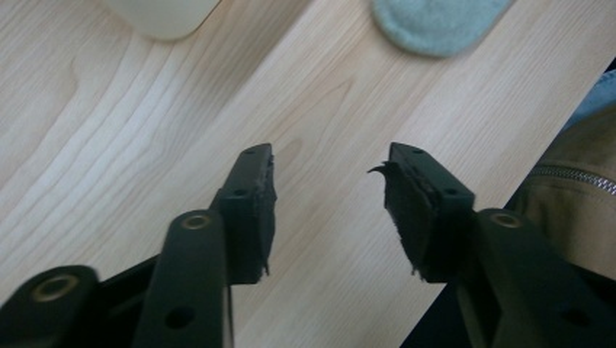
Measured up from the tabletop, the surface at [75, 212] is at 0.0 inches.
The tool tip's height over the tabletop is 3.0 inches.
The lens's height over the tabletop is 7.5 inches.
